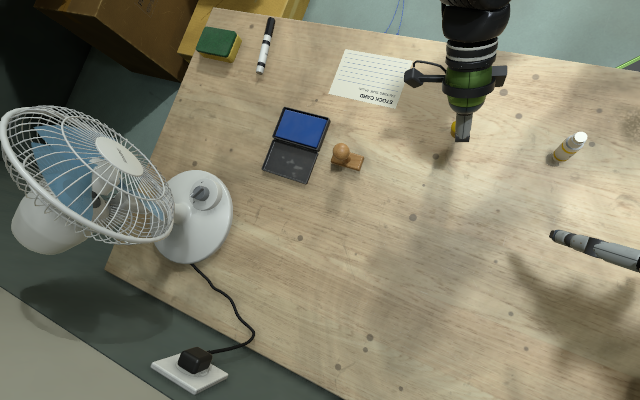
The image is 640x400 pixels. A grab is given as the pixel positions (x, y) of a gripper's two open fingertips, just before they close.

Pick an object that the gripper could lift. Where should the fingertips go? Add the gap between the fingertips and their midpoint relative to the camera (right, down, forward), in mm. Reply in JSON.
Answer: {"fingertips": [[257, 47], [277, 43]], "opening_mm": 51, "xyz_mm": [-121, -356, 827]}

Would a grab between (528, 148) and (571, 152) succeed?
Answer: No

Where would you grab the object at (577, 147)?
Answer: [[559, 135], [585, 154]]

